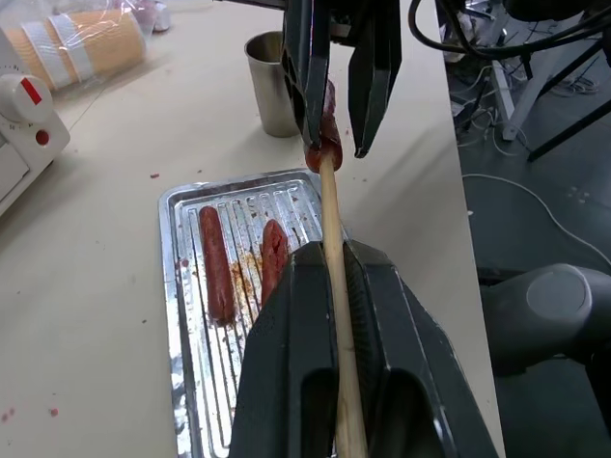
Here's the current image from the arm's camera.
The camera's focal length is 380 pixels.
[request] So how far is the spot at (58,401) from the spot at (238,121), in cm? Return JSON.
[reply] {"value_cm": 30.0}
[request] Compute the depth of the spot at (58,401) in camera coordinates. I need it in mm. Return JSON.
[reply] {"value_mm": 234}
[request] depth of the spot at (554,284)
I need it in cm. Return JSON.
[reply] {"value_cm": 39.7}
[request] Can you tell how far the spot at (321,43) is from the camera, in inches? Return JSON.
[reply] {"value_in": 5.0}
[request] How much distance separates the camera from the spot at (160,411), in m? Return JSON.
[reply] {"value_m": 0.225}
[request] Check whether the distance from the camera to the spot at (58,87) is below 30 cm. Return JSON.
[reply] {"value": false}
